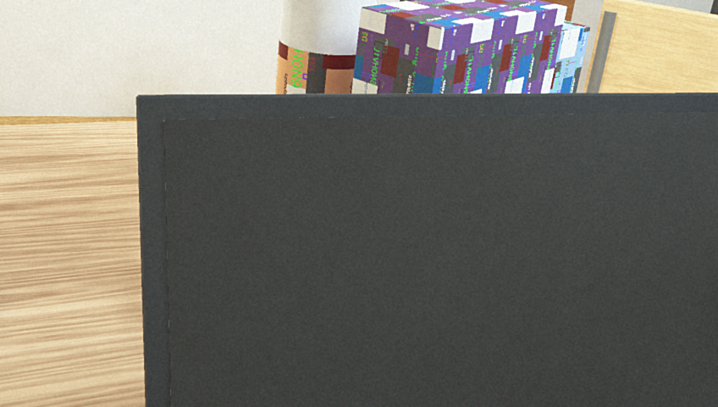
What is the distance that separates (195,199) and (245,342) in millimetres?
62

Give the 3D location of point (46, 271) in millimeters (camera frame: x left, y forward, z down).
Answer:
(223, 605, 49)

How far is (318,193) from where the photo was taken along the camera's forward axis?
0.344 m

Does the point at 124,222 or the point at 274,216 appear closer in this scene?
the point at 274,216

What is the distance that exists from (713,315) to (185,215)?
27.8 centimetres

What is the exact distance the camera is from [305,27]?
65.3 cm

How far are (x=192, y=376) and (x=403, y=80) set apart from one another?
0.797 feet

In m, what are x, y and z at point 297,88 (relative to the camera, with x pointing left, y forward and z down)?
(0.049, 0.673, -0.091)

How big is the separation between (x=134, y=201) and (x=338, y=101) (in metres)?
0.430

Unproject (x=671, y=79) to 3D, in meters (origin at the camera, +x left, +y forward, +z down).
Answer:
(-0.680, 1.841, -0.270)

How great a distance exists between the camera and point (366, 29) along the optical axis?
519 mm

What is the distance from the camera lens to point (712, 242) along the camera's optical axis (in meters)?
0.428

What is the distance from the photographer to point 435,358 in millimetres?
378

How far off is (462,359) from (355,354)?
5.3cm

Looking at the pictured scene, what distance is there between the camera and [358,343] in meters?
0.363

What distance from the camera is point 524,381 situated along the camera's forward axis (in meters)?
0.399

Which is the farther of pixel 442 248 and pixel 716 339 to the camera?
pixel 716 339

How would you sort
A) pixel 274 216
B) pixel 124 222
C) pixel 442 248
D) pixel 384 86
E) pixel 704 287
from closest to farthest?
1. pixel 274 216
2. pixel 442 248
3. pixel 704 287
4. pixel 384 86
5. pixel 124 222

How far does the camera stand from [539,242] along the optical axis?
38.9cm

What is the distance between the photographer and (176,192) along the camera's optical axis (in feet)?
1.058

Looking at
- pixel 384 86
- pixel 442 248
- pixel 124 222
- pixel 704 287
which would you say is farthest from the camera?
pixel 124 222

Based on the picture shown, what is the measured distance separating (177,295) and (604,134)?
20.6cm
